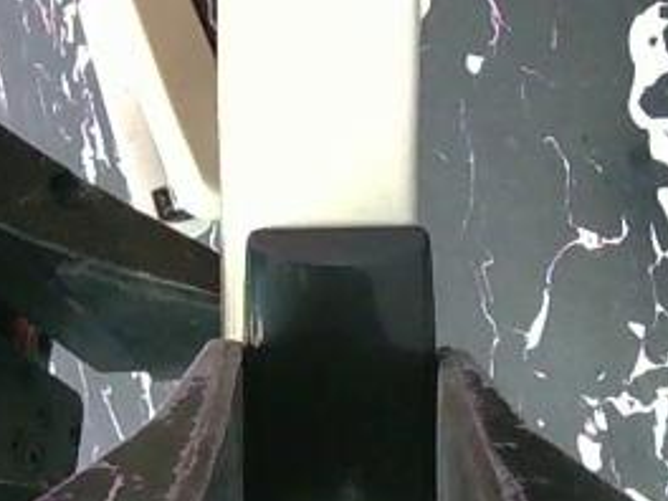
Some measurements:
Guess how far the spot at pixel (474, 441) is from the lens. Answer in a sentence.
It's about 10.3 centimeters away.
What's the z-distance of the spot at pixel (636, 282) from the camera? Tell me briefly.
About 24.1 centimeters.
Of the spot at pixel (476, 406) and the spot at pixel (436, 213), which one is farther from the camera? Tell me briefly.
Farther: the spot at pixel (436, 213)
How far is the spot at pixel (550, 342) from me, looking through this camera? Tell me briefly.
About 26.7 centimeters from the camera.
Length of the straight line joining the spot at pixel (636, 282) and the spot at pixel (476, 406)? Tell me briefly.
About 13.9 centimeters, straight-line.
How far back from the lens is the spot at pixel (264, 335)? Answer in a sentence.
That's 13.4 centimeters.
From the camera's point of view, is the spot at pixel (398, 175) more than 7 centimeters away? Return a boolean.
true
